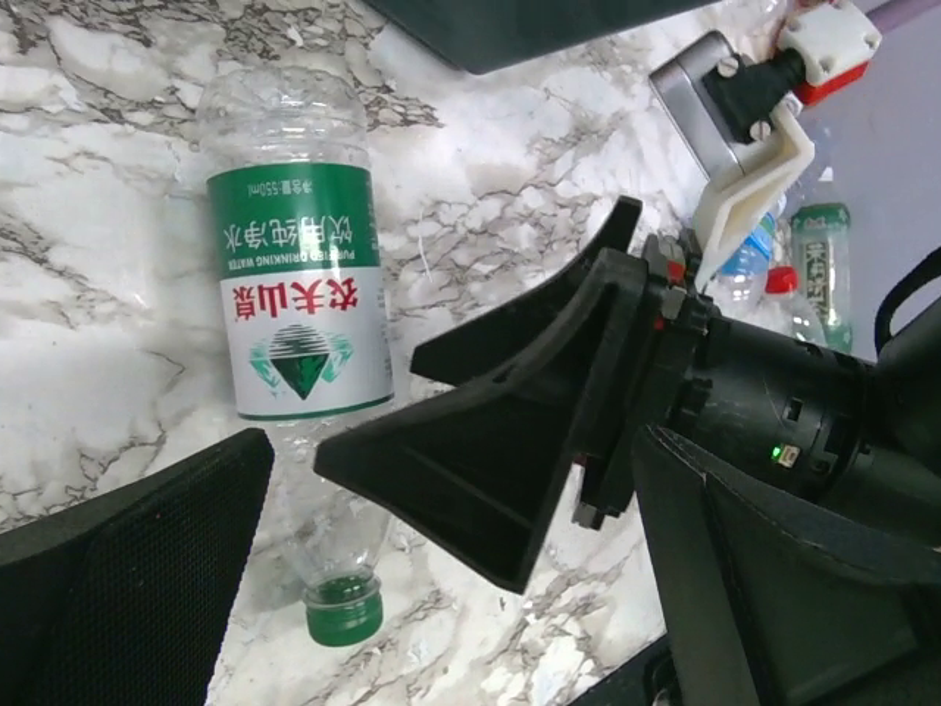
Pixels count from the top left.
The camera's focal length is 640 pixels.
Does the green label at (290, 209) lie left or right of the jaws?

Left

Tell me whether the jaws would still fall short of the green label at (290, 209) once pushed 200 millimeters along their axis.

No

